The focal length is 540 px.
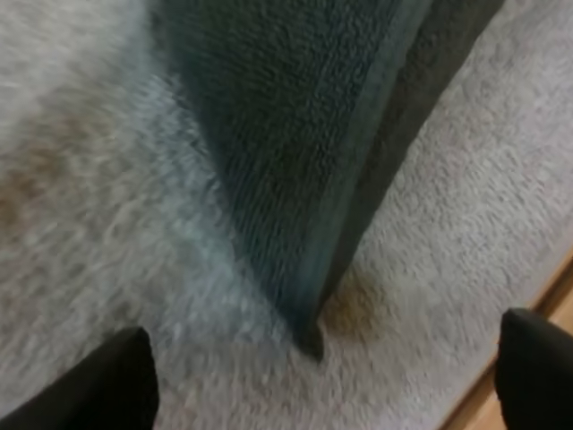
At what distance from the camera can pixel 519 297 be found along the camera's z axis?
0.196 metres

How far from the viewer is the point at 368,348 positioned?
18.4cm

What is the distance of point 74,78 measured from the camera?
0.150 metres

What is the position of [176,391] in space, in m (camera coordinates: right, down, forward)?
(-0.038, 0.052, 0.170)

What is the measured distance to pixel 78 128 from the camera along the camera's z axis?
0.152 metres

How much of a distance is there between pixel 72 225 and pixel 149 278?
2.6cm

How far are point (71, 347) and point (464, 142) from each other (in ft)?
0.454

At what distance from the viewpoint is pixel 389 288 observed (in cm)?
18.3

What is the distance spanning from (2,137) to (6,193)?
0.049 ft

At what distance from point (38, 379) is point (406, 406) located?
11.9 centimetres

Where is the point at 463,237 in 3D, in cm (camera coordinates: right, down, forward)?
(5.7, 0.5, 18.7)

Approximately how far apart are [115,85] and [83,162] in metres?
0.023

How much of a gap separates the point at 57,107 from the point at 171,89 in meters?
0.031

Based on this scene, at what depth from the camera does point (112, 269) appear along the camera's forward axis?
16.0 centimetres

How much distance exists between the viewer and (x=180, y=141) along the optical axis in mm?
159

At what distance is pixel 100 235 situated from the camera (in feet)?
0.517

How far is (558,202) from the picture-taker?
194 millimetres

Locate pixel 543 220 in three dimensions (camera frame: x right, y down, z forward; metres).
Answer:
(0.086, -0.001, 0.194)
